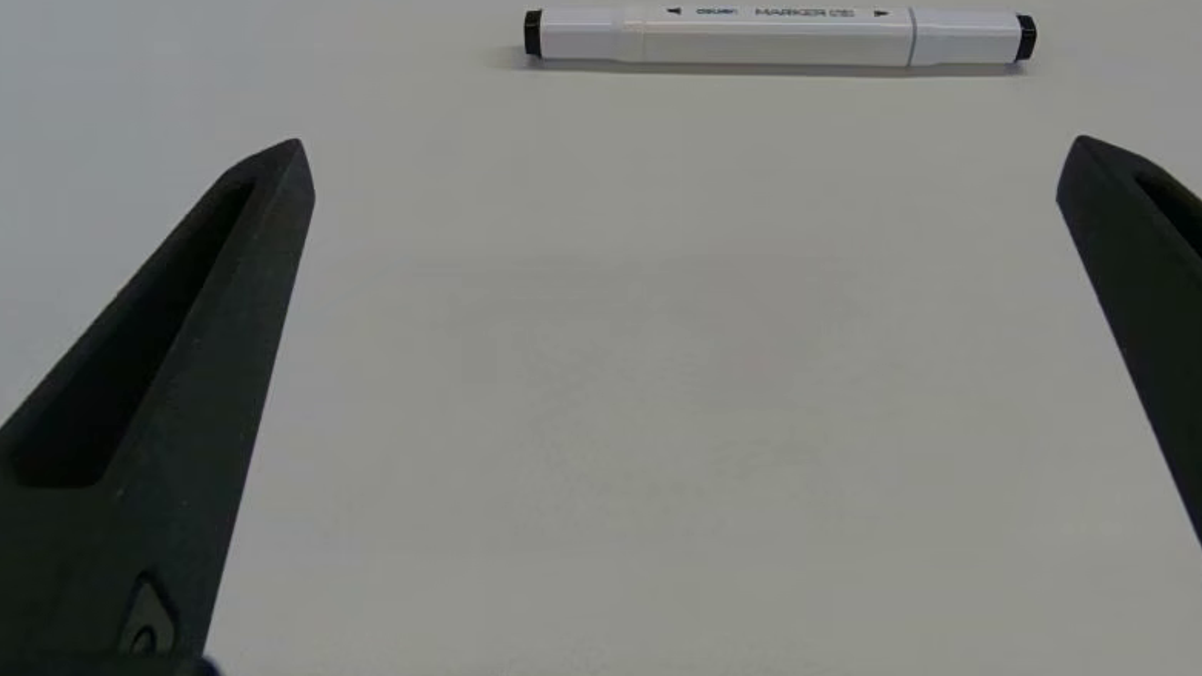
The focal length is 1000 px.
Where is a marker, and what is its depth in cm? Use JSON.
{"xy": [627, 34], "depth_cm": 29.6}
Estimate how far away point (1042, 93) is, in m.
0.294
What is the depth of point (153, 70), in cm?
31.3
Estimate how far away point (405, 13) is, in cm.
33.3
